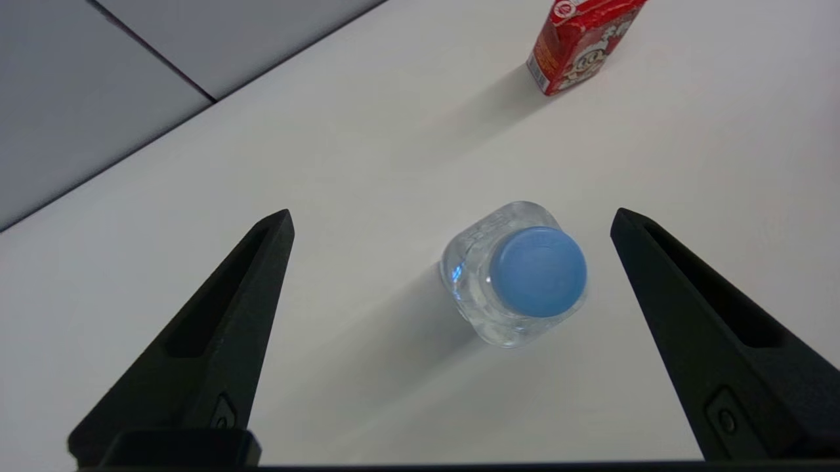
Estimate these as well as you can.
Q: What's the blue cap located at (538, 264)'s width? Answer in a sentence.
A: I'd estimate 3.3 cm.
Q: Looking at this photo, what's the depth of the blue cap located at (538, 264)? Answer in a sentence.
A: It's 14.6 cm away.
